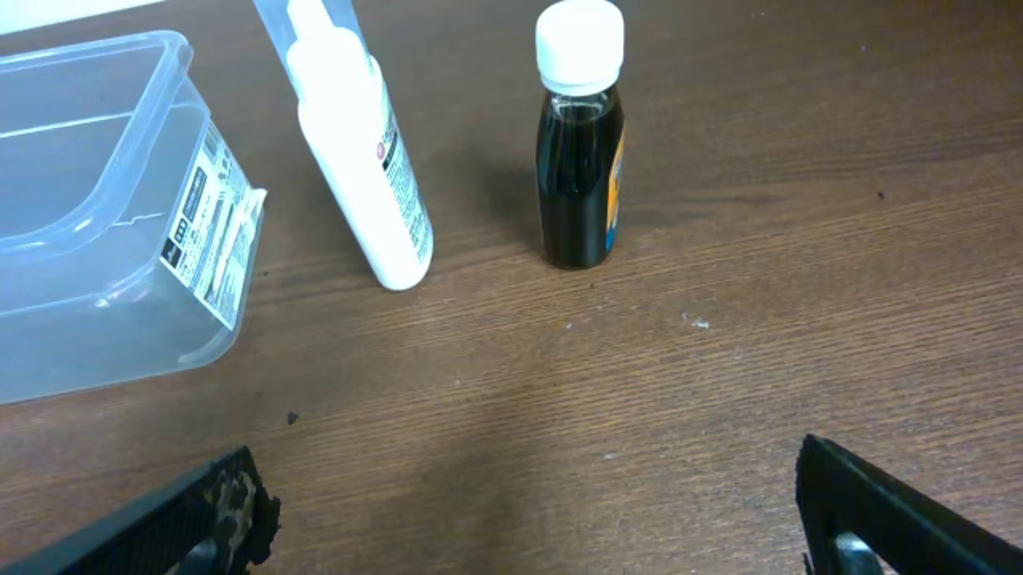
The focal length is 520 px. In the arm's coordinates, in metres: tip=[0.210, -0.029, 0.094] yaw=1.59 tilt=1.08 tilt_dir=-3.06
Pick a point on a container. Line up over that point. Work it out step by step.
Container: pixel (133, 205)
Going straight down, the gripper lands at: (541, 567)
Offset right in the picture ≈ -0.143 m
Offset up in the picture ≈ 0.109 m
Picture right, in the arm's axes = (cos(yaw), sin(yaw)) = (cos(1.59), sin(1.59)) = (-0.019, 1.000)
Picture up, in the arm's axes = (-sin(yaw), cos(yaw)) = (-1.000, -0.019)
Move = offset right × picture right + offset up × picture up = -0.143 × (-0.019, 1.000) + 0.109 × (-1.000, -0.019) = (-0.106, -0.145) m
Target = tip + move = (0.210, -0.029) + (-0.106, -0.145) = (0.104, -0.174) m
Length of the move = √((-0.106)² + (-0.145)²) = 0.180 m
Lined up to begin with (within 0.02 m)? 0.180 ≥ 0.02, so no
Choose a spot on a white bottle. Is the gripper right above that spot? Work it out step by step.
White bottle: pixel (346, 114)
Going straight down, the gripper lands at: (541, 567)
Offset right in the picture ≈ -0.059 m
Offset up in the picture ≈ 0.128 m
Picture right, in the arm's axes = (cos(yaw), sin(yaw)) = (cos(1.59), sin(1.59)) = (-0.019, 1.000)
Picture up, in the arm's axes = (-sin(yaw), cos(yaw)) = (-1.000, -0.019)
Move = offset right × picture right + offset up × picture up = -0.059 × (-0.019, 1.000) + 0.128 × (-1.000, -0.019) = (-0.127, -0.061) m
Target = tip + move = (0.210, -0.029) + (-0.127, -0.061) = (0.083, -0.090) m
Length of the move = √((-0.127)² + (-0.061)²) = 0.141 m
Lined up (within 0.02 m)? 0.141 ≥ 0.02, so no
